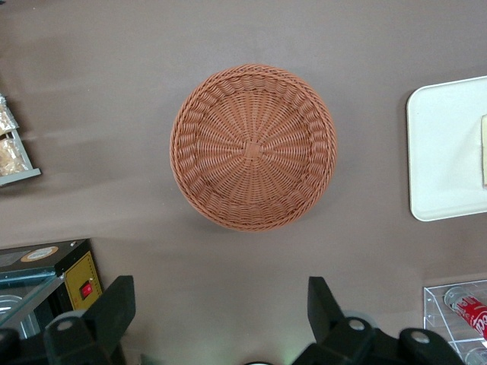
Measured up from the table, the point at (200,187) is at 25 mm.
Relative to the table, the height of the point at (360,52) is 0 mm.
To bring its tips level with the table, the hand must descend 425 mm.
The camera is 572 mm above the table.
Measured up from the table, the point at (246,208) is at 18 mm.
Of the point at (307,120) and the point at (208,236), the point at (208,236) is lower.
